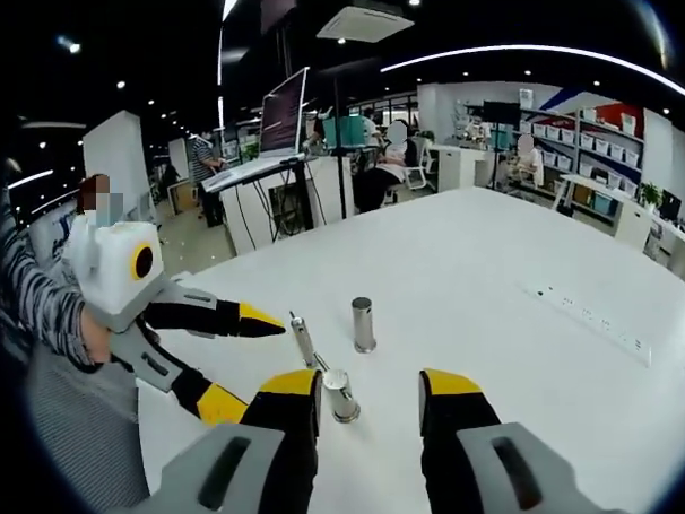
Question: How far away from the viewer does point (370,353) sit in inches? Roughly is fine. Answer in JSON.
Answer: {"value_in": 10}

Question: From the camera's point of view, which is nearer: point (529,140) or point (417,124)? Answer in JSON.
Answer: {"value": "point (529,140)"}

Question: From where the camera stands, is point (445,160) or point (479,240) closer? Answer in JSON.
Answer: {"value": "point (479,240)"}

